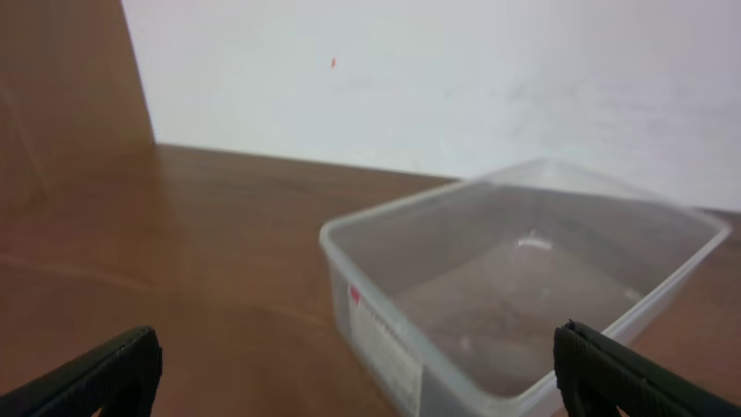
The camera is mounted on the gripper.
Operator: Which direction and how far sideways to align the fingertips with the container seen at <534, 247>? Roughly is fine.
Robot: It's 20 centimeters to the right.
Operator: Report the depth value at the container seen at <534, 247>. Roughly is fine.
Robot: About 46 centimeters.
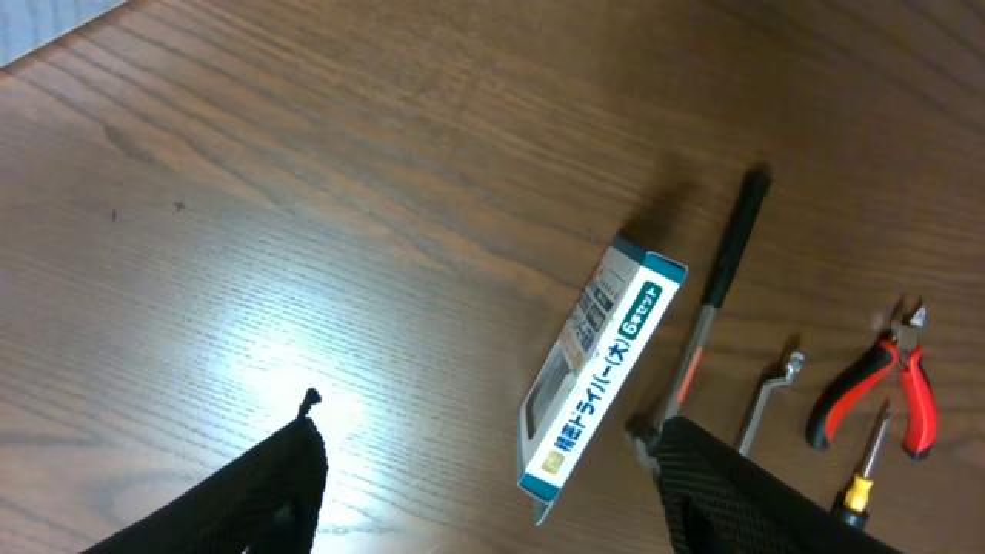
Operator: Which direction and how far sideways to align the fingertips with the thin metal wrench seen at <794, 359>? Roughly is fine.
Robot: It's 19 centimeters to the right.
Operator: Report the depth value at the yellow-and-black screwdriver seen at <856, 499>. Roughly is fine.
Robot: About 33 centimeters.
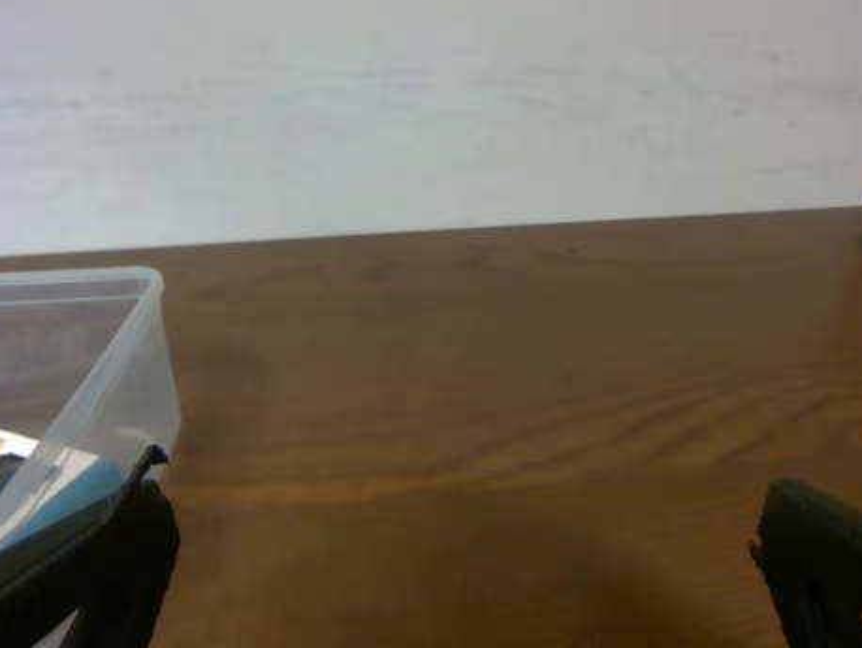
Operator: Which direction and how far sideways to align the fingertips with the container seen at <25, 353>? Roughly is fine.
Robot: It's 26 centimeters to the left.
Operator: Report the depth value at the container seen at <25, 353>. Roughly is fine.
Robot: About 36 centimeters.
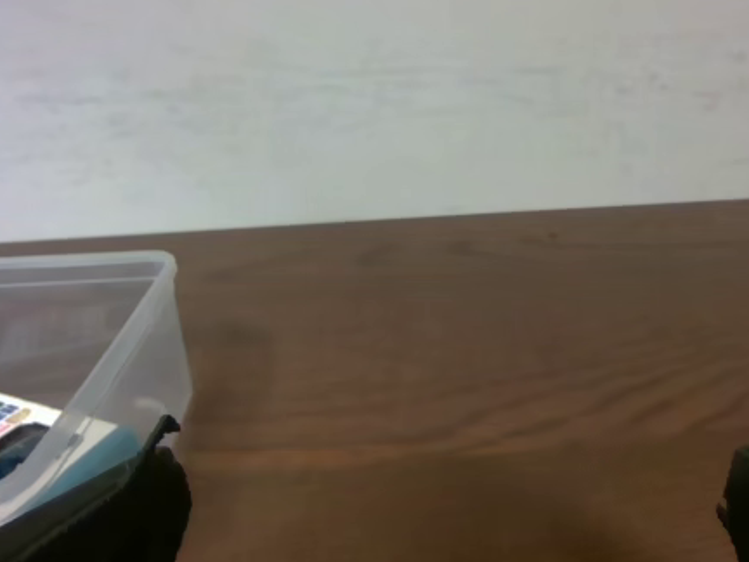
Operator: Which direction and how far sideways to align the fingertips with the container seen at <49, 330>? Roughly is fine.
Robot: It's 26 centimeters to the left.
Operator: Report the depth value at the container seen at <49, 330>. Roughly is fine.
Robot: About 36 centimeters.
